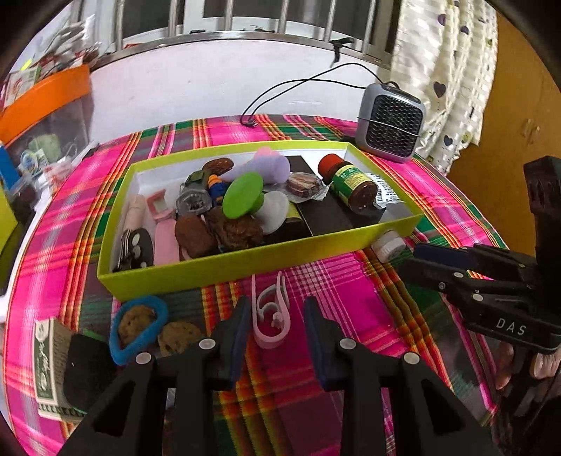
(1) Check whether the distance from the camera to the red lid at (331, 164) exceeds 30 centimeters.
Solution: no
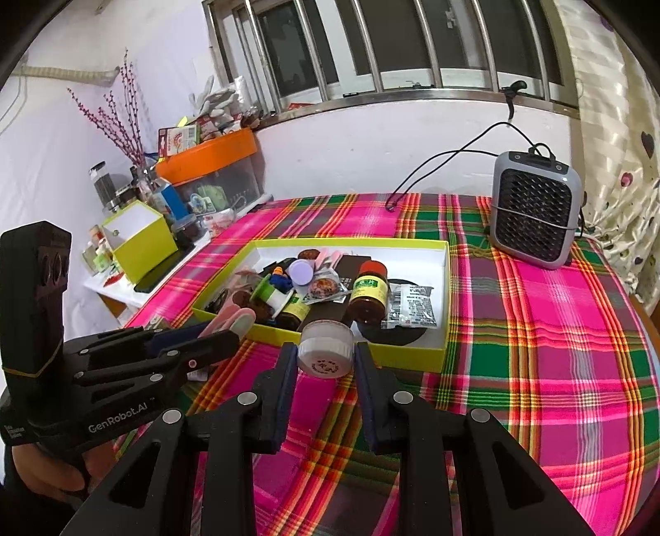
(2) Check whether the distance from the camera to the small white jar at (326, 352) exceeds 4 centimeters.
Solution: yes
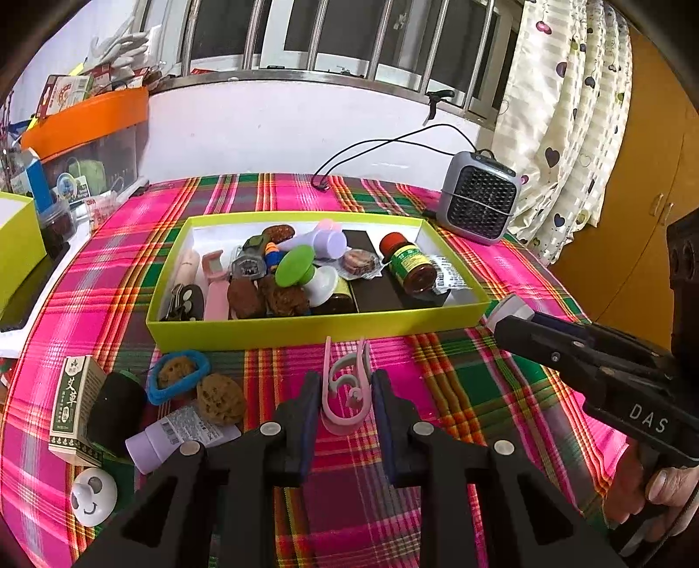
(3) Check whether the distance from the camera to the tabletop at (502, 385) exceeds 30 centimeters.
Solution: no
